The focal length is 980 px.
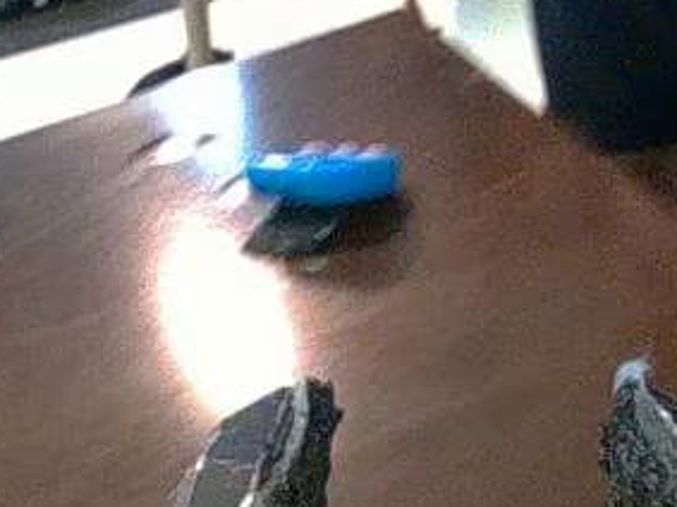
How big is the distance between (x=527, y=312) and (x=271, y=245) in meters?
0.14

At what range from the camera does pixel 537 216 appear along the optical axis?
0.43 m

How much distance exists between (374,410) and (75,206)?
11.40 inches

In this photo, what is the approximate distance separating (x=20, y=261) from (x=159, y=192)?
3.34 inches

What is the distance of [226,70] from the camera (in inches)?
27.59

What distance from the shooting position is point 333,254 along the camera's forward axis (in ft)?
1.46

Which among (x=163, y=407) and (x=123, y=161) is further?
(x=123, y=161)

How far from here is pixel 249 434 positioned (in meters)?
0.10

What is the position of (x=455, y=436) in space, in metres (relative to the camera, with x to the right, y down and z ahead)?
(0.038, 0.059, 0.318)

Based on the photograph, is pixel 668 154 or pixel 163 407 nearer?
pixel 163 407

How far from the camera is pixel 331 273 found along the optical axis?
0.43 meters

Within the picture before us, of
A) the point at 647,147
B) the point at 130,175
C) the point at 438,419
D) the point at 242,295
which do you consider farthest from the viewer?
the point at 647,147

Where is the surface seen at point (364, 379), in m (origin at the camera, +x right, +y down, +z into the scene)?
(0.009, 0.046, 0.361)

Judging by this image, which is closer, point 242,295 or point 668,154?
point 242,295

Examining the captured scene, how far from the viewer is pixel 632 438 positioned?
105mm

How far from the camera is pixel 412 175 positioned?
1.608 ft

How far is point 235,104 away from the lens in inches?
25.21

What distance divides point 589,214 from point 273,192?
14.6 centimetres

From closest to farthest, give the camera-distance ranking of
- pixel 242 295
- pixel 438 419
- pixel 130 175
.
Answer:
pixel 438 419 < pixel 242 295 < pixel 130 175

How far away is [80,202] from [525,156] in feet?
0.85

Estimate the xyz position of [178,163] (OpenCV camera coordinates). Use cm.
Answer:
(-9.5, -5.4, 58.0)

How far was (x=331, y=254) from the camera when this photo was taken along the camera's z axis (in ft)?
1.47

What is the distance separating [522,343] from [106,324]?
19.3cm
